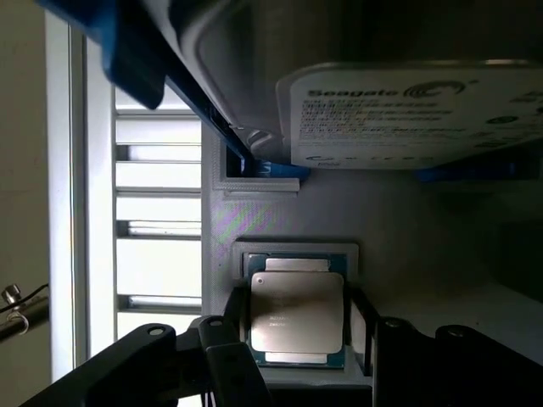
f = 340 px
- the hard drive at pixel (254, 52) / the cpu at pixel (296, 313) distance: 122 millimeters
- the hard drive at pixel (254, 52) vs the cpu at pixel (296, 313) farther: The cpu
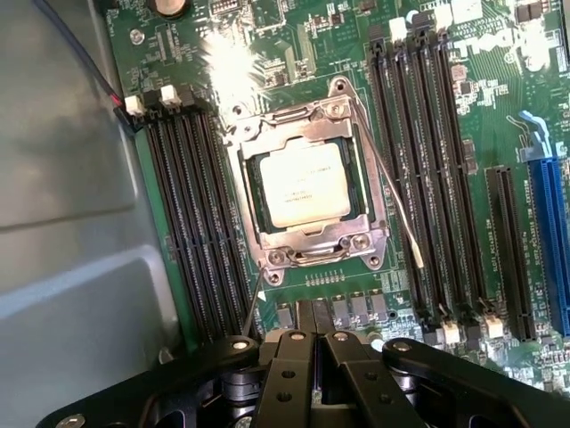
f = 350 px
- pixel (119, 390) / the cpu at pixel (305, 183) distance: 126 millimeters
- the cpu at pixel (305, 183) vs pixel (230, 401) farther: The cpu at pixel (305, 183)
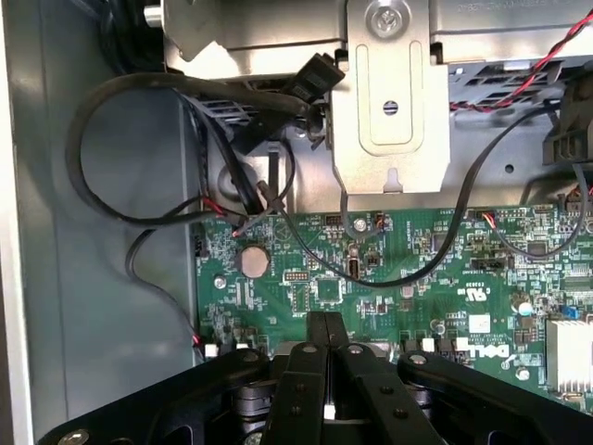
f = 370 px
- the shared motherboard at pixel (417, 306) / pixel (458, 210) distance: 66 millimeters
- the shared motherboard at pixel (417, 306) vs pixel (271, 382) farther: The shared motherboard at pixel (417, 306)
